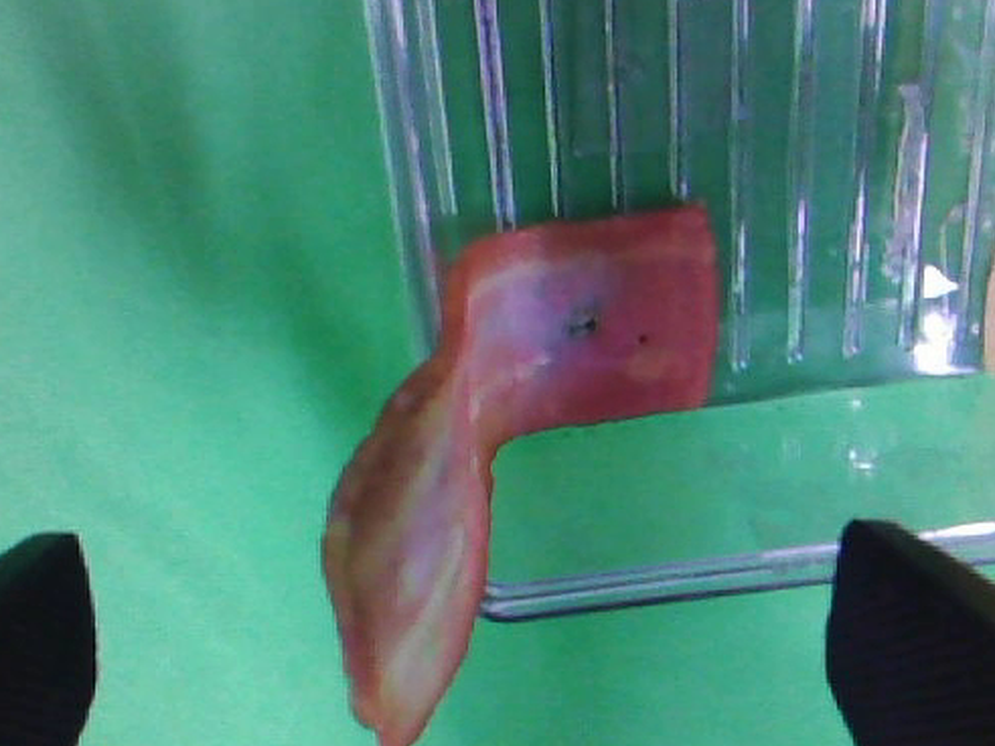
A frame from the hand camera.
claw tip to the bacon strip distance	0.074m
